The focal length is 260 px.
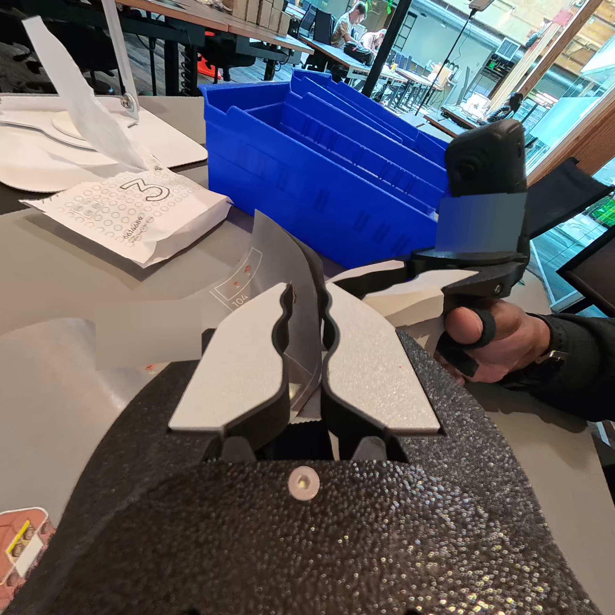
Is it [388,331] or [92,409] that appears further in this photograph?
[92,409]

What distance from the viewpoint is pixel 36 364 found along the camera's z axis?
0.117 m

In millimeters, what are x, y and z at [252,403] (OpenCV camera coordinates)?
(-14, 25, 68)

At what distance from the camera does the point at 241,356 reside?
0.082 metres

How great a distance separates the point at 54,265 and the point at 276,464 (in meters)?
0.235

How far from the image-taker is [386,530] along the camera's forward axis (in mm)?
43

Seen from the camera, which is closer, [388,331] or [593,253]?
[388,331]

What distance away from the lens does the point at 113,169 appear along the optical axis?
27.0 centimetres

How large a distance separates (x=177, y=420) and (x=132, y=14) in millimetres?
2093

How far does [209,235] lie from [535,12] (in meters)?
6.843

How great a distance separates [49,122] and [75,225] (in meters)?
0.177

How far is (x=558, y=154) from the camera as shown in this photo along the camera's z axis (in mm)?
1235

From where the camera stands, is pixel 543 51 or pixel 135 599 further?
pixel 543 51

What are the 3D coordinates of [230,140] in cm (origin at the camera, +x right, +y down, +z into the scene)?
(-7.6, -16.5, 25.5)

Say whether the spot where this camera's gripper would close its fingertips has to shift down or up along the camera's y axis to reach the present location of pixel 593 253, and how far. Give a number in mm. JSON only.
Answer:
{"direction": "up", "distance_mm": 141}

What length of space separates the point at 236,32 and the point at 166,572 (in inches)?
96.33

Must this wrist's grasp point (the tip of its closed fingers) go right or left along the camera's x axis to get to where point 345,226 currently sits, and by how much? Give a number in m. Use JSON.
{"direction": "right", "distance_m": 0.041}

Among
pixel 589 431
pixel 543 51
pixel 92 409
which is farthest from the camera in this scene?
pixel 543 51

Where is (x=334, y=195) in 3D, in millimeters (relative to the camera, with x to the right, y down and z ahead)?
(27, -110, 254)

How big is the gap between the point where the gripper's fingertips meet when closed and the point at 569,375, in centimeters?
26.3

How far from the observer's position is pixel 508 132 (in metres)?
0.159

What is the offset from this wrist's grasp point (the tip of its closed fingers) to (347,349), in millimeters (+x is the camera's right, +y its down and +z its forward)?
(14, 25, -58)

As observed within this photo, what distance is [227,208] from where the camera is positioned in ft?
0.918

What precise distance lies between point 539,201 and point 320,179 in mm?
1046

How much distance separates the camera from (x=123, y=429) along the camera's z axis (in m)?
0.062

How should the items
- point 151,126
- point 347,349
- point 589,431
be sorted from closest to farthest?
point 347,349 < point 589,431 < point 151,126

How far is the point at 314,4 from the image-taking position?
489.7 centimetres
